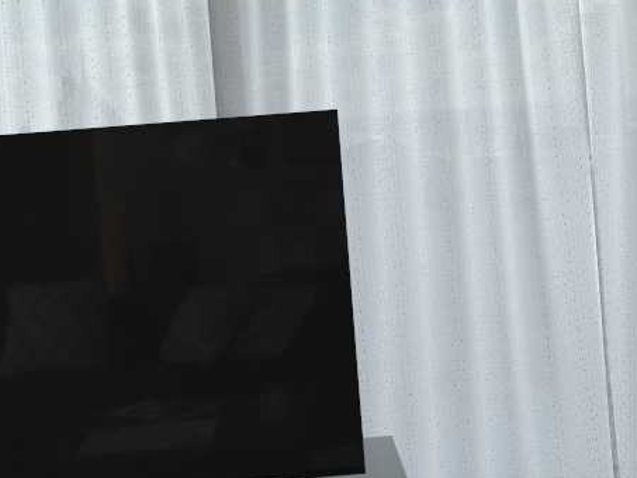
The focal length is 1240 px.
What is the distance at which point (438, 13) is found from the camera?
3637mm

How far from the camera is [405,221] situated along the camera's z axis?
3.71 meters

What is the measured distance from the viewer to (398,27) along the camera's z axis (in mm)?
3702

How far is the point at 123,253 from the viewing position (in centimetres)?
238

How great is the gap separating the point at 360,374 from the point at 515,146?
0.82 m

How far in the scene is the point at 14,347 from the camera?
2.38 metres

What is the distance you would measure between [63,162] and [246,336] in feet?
1.58

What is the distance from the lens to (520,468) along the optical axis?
3761 mm

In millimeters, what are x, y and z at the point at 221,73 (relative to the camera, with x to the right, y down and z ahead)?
(-288, -491, 3671)

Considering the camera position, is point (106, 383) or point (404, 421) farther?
point (404, 421)

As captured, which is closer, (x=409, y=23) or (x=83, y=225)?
(x=83, y=225)

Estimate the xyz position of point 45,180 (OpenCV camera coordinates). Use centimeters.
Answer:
(-52, -11, 237)

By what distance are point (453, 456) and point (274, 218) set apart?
5.31 feet

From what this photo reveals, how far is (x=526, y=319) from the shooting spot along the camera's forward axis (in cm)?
376

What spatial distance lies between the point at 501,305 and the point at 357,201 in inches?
21.0

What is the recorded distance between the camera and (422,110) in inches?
146

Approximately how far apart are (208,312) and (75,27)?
1589mm

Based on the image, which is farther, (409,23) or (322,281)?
(409,23)

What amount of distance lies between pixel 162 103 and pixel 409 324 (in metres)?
0.99

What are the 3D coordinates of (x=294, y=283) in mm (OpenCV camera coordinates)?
(-46, 84, 2389)

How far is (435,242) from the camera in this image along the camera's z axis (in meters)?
3.73
